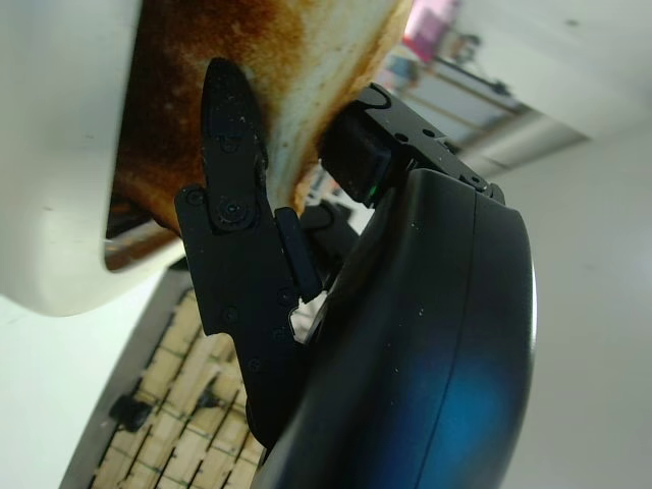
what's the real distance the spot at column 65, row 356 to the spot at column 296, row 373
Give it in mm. 488 mm
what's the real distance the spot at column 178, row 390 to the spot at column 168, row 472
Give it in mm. 801 mm
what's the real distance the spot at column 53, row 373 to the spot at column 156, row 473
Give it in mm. 3334 mm
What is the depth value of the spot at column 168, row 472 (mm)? 2795 mm
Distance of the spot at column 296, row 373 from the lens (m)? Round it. 0.07 m
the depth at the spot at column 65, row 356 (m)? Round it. 0.41 m
